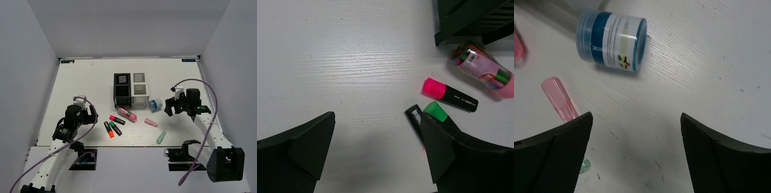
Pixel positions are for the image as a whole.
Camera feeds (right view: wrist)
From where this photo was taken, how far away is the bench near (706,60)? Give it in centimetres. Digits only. 21.8
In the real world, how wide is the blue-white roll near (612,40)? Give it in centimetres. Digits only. 8.1
